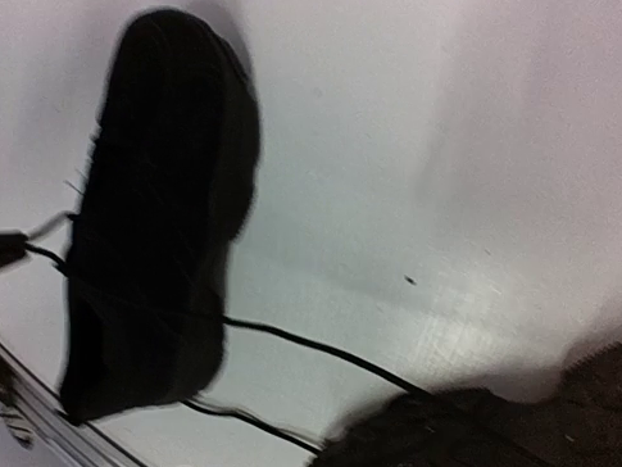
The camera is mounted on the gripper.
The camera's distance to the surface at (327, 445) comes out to 263 mm.
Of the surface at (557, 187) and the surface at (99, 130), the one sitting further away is the surface at (99, 130).
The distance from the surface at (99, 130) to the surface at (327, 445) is 245 mm.
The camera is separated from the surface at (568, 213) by 206 mm.
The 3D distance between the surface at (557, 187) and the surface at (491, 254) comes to 51 mm.
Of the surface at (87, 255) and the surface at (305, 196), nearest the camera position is the surface at (87, 255).
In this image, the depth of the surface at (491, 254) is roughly 228 mm.
